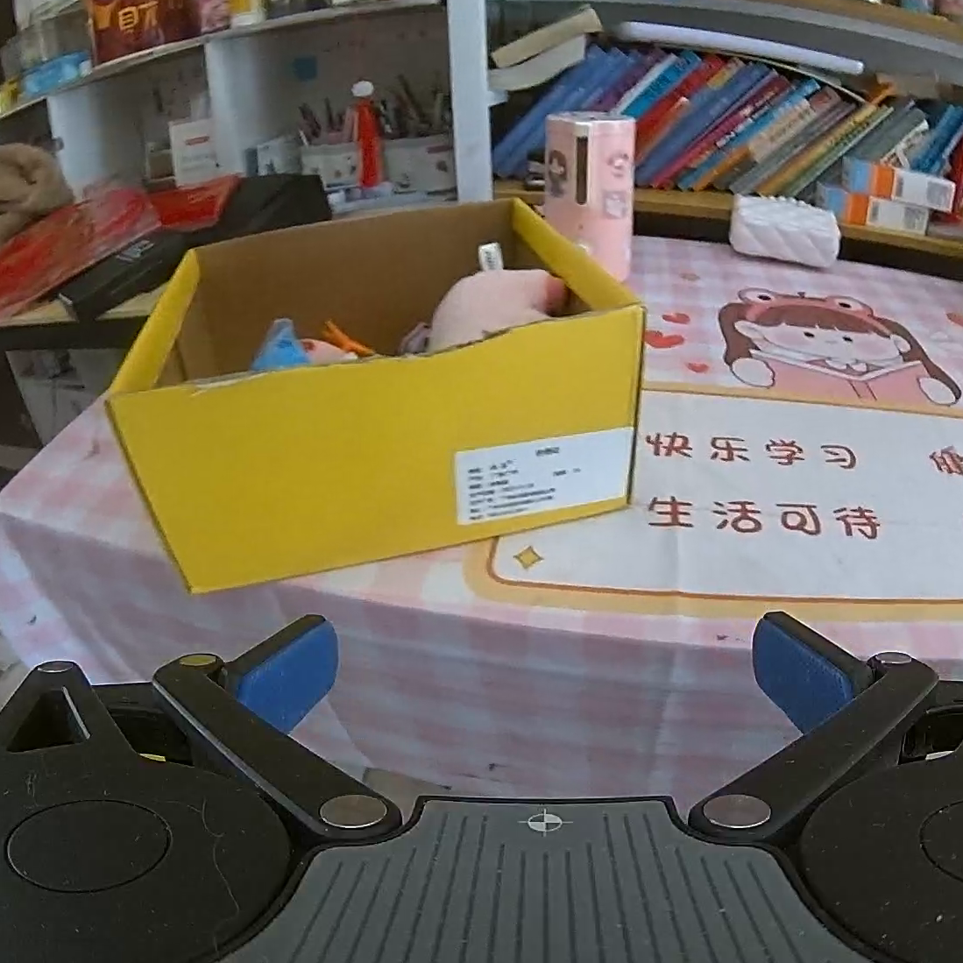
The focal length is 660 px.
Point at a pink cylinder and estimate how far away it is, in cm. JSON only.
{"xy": [591, 183], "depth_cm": 53.3}
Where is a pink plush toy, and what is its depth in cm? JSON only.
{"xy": [492, 305], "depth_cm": 33.9}
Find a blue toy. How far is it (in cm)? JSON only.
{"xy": [283, 349], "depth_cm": 35.4}
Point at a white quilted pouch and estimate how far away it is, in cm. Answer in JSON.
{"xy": [784, 231], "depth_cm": 64.5}
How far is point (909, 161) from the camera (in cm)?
69.4
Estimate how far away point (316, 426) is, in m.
0.258
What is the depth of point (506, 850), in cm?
5.5
